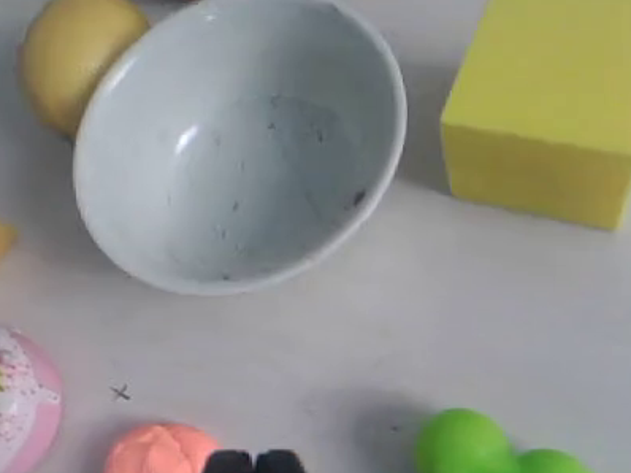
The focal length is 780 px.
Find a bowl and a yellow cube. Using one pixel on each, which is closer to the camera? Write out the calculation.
Bowl: at (240, 140), depth ≈ 33.3 cm
Yellow cube: at (550, 108), depth ≈ 25.1 cm
Compare the depths: 25.1 < 33.3
Answer: yellow cube
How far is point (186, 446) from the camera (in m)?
0.29
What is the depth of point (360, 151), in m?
0.31
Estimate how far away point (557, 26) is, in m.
0.26
